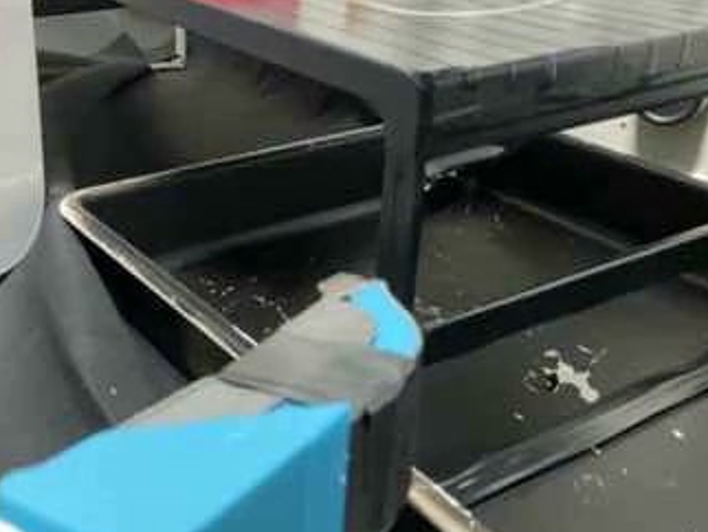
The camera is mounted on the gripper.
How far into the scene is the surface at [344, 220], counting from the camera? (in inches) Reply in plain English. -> The surface at [344, 220] lies at roughly 21.7 inches from the camera.
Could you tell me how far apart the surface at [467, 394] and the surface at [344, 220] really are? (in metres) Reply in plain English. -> Measured in 3D, the distance from the surface at [467, 394] to the surface at [344, 220] is 0.171 metres.
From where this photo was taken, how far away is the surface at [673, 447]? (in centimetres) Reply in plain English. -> Looking through the camera, the surface at [673, 447] is about 38.5 centimetres away.
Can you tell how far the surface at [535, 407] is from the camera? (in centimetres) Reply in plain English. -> Relative to the camera, the surface at [535, 407] sits at a depth of 40.2 centimetres.
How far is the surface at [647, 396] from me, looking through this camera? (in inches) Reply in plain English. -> The surface at [647, 396] sits 16.1 inches from the camera.
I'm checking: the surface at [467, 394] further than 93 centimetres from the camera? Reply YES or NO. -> NO.
